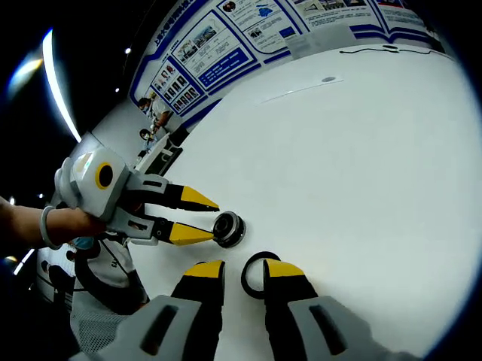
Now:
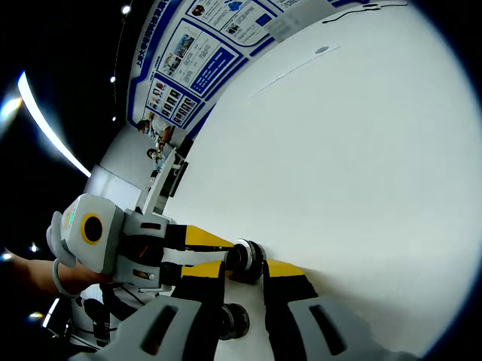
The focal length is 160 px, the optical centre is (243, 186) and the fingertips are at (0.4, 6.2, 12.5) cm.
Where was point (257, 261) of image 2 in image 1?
[239, 230]
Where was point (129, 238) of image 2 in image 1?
[130, 193]
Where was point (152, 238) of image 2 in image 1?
[152, 194]
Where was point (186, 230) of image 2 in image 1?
[183, 190]
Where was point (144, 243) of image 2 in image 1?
[143, 198]
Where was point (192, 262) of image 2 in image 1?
[182, 220]
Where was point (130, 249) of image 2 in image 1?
[129, 203]
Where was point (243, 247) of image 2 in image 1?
[231, 217]
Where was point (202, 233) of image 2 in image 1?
[196, 193]
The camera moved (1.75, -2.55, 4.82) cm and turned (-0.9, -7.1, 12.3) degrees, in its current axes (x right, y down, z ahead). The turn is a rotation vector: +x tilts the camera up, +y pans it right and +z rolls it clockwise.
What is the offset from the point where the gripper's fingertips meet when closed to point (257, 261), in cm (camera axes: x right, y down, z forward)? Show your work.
In image 1: (239, 230)
Lens distortion: too large to triangulate
Estimated depth ≈ 12.8 cm
Right of the camera ≈ 1.2 cm
Down from the camera ≈ 6.6 cm
Offset = (right, down, depth) − fingertips = (1.2, 6.6, 12.8) − (0.4, 6.2, 12.5) = (0.8, 0.4, 0.3) cm
Between the fingers? yes
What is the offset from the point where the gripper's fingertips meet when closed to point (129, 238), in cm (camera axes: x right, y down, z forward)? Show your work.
In image 1: (130, 193)
Lens distortion: too large to triangulate
Estimated depth ≈ 13.3 cm
Right of the camera ≈ -12.4 cm
Down from the camera ≈ 5.7 cm
Offset = (right, down, depth) − fingertips = (-12.4, 5.7, 13.3) − (0.4, 6.2, 12.5) = (-12.8, -0.5, 0.8) cm
Between the fingers? no
